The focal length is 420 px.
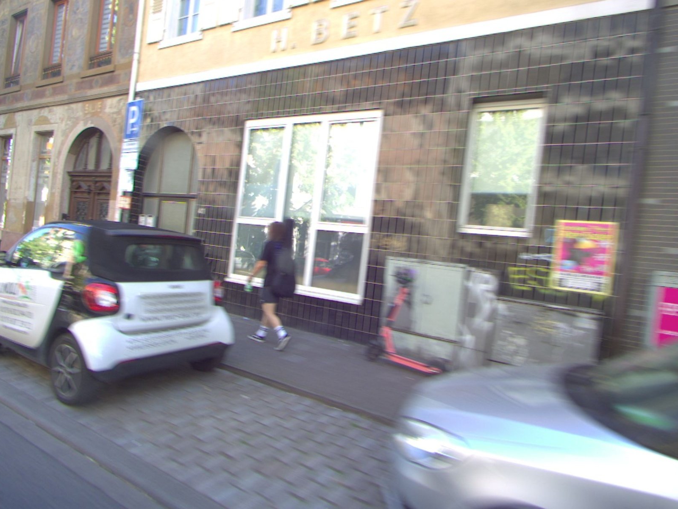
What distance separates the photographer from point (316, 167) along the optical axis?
24.2 feet

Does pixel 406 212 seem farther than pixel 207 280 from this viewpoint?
Yes

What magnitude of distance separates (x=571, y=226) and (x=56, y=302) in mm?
5656

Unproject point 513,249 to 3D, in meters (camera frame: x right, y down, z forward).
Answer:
(2.31, -0.06, 5.56)

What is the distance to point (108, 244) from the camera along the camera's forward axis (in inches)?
146

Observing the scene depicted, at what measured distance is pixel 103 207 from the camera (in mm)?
10938

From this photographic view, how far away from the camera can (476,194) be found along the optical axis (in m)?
6.04

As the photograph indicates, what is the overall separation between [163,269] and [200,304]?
52 cm

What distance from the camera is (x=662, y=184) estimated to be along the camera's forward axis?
4830 mm

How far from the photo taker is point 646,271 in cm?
483

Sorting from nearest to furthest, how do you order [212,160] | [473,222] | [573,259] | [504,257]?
[573,259] → [504,257] → [473,222] → [212,160]

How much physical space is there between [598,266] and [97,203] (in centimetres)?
1134

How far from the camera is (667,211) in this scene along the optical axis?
4.77 meters

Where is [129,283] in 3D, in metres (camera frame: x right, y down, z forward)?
(-1.85, 0.25, 3.67)

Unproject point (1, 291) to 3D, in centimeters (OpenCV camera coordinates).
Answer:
(-338, 36, 416)

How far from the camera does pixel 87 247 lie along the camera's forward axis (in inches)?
144

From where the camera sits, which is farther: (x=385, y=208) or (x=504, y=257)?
(x=385, y=208)

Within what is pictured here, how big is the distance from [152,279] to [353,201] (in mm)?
3806

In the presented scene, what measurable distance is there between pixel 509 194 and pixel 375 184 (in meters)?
1.96

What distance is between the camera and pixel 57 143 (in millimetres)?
11740

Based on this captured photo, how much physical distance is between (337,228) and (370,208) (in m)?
0.67

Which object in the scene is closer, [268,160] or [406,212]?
[406,212]

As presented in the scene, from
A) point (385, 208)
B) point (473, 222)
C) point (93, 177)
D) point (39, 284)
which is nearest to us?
point (39, 284)
